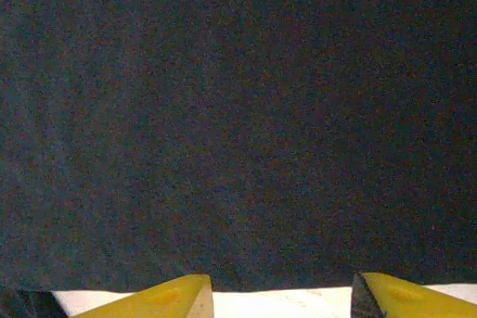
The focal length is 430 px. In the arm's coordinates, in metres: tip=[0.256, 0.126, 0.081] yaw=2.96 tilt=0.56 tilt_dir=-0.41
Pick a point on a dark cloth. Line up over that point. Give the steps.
Dark cloth: pixel (270, 81)
Going straight down, the gripper lands at: (384, 178)
Error right in the image ~ -0.047 m
Error up in the image ~ 0.029 m
Image right, in the arm's axes = (cos(yaw), sin(yaw)) = (cos(2.96), sin(2.96)) = (-0.984, 0.181)
Image up, in the arm's axes = (-sin(yaw), cos(yaw)) = (-0.181, -0.984)
Move = error right * image right + error up * image up = -0.047 * (-0.984, 0.181) + 0.029 * (-0.181, -0.984) = (0.041, -0.037) m
Goal = tip + move = (0.256, 0.126) + (0.041, -0.037) = (0.297, 0.089) m
Length of the move = sqrt(0.041**2 + (-0.037)**2) = 0.055 m
Lined up to begin with (within 0.02 m)? 0.055 >= 0.02, so no
